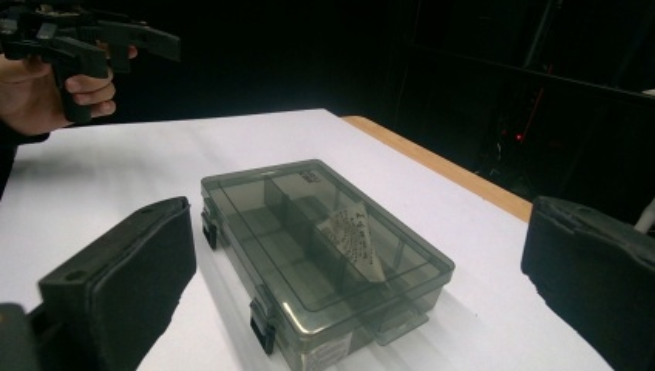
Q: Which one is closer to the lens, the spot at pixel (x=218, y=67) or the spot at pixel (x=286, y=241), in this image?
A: The spot at pixel (x=286, y=241).
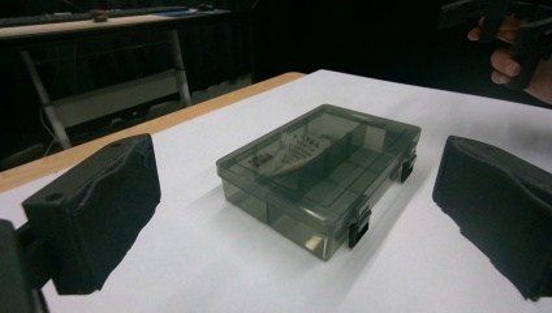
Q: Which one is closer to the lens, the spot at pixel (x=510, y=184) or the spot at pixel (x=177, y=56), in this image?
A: The spot at pixel (x=510, y=184).
